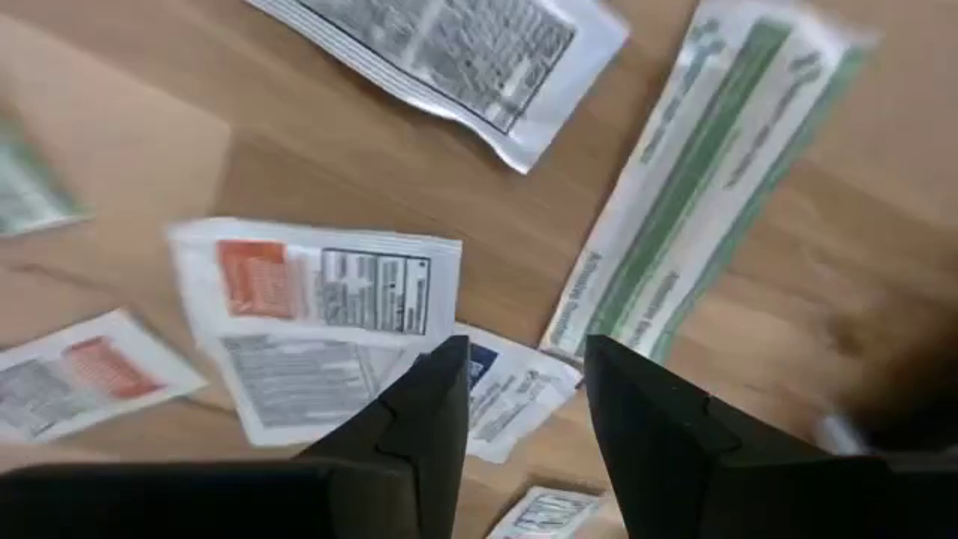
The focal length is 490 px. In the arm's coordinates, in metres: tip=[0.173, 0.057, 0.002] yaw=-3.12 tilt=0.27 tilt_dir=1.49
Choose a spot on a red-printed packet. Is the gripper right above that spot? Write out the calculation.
Red-printed packet: at (95, 372)
Spot straight below the gripper: (530, 303)
Offset right in the picture: about -0.121 m
Offset up in the picture: about -0.024 m
Picture right, in the arm's axes = (cos(yaw), sin(yaw)) = (cos(-3.12), sin(-3.12)) = (-1.000, -0.022)
Picture up, in the arm's axes = (-sin(yaw), cos(yaw)) = (0.022, -1.000)
Move = offset right * picture right + offset up * picture up = -0.121 * (-1.000, -0.022) + (-0.024) * (0.022, -1.000) = (0.120, 0.027) m
New position = tip + move = (0.173, 0.057) + (0.120, 0.027) = (0.293, 0.084) m
Distance to move = sqrt(0.120^2 + 0.027^2) = 0.123 m
Lined up (within 0.02 m)? 0.123 >= 0.02, so no
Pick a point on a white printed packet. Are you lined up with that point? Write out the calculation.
White printed packet: at (494, 62)
Spot straight below the gripper: (530, 303)
Offset right in the picture: about -0.010 m
Offset up in the picture: about 0.058 m
Picture right, in the arm's axes = (cos(yaw), sin(yaw)) = (cos(-3.12), sin(-3.12)) = (-1.000, -0.022)
Picture up, in the arm's axes = (-sin(yaw), cos(yaw)) = (0.022, -1.000)
Move = offset right * picture right + offset up * picture up = -0.010 * (-1.000, -0.022) + 0.058 * (0.022, -1.000) = (0.011, -0.058) m
New position = tip + move = (0.173, 0.057) + (0.011, -0.058) = (0.184, -0.001) m
Distance to move = sqrt(0.011^2 + (-0.058)^2) = 0.059 m
Lined up (within 0.02 m)? 0.059 >= 0.02, so no
